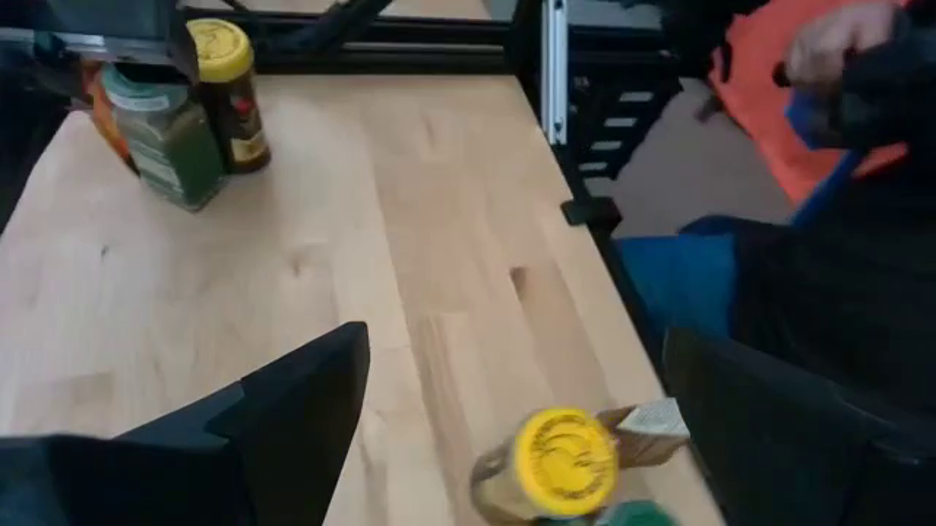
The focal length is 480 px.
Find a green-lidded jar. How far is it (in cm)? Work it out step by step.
Position in the image: (161, 117)
Edges: (129, 148), (205, 113)
Apparent span = √((205 − 129)² + (148 − 113)²) = 84 px
Actual span ≈ 5.5 cm
Depth = focal length × actual span ÷ apparent span = 480 × 5.5 ÷ 84 = 31.4 cm
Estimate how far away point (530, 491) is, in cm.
21.0
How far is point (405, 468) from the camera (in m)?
0.299
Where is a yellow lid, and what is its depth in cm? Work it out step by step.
Position in the image: (563, 446)
Edges: (514, 462), (616, 462)
Apparent span = 616 − 514 = 102 px
Actual span ≈ 4.9 cm
Depth = focal length × actual span ÷ apparent span = 480 × 4.9 ÷ 102 = 23.1 cm
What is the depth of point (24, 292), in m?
0.303
